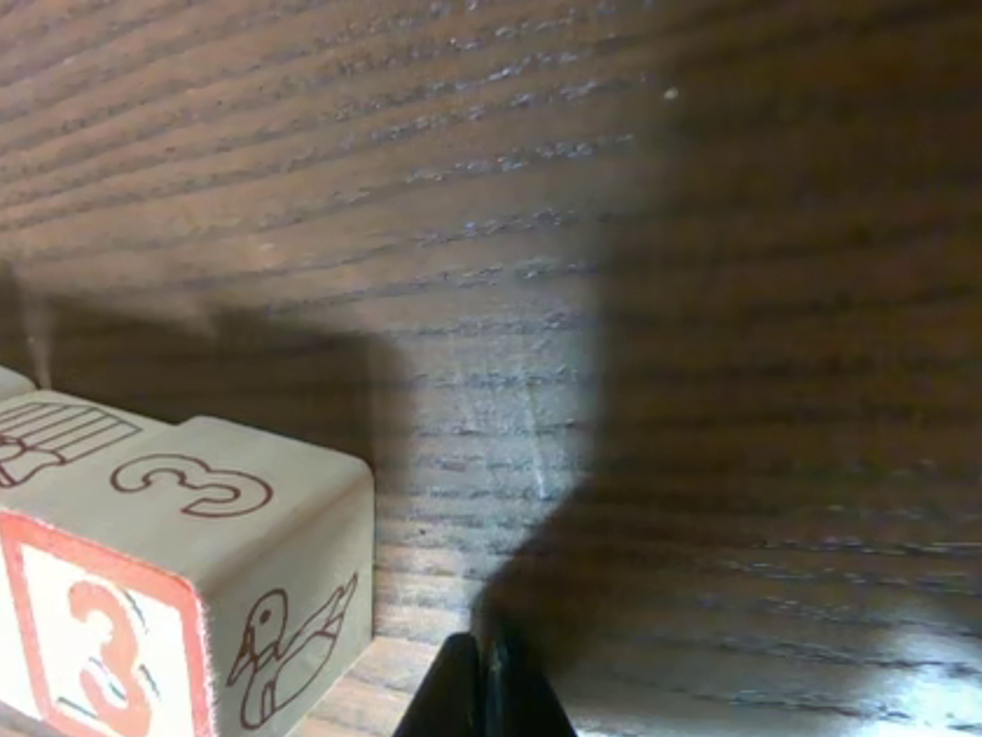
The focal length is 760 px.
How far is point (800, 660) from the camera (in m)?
0.078
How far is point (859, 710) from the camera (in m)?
0.077
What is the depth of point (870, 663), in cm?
7.5
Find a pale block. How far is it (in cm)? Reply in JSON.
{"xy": [192, 565], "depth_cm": 7.2}
